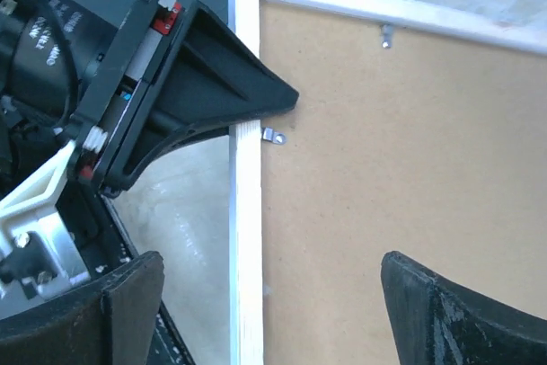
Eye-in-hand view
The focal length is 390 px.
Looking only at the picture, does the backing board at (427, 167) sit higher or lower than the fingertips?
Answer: higher
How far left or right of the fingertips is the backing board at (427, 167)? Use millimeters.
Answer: 112 mm to the right
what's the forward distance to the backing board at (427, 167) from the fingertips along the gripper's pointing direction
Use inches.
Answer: about 4.9 in
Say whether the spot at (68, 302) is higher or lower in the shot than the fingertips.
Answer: lower
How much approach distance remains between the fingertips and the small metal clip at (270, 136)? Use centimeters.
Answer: about 11.0 cm
